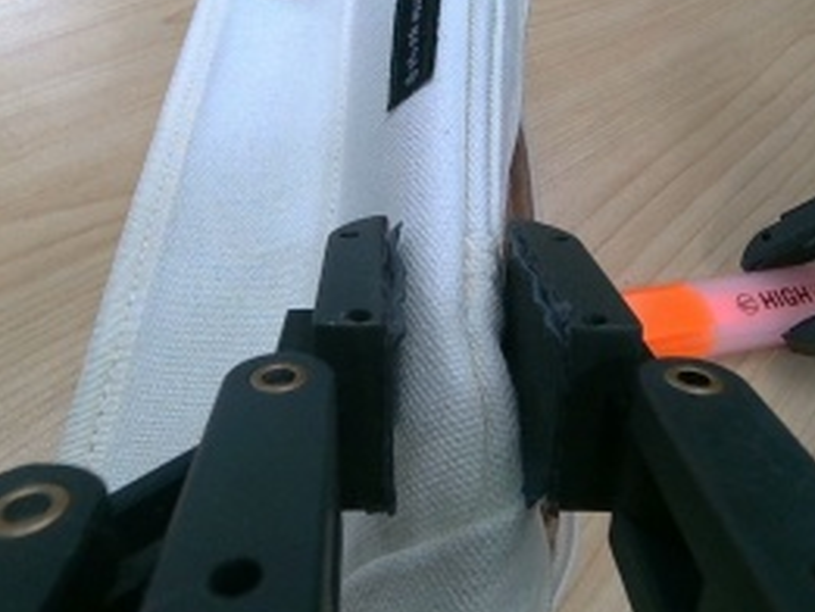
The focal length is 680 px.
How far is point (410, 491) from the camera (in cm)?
9.7
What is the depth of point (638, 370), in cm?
7.8
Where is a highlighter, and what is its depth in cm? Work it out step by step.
Location: (726, 313)
Opposite edges: (751, 275), (761, 349)
Size in the image = sqrt((761 - 751)^2 + (349 - 275)^2) = 75 px
Actual size ≈ 2.4 cm
Depth = focal length * actual size / size in the image = 680 * 2.4 / 75 = 21.8 cm
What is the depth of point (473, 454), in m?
0.09
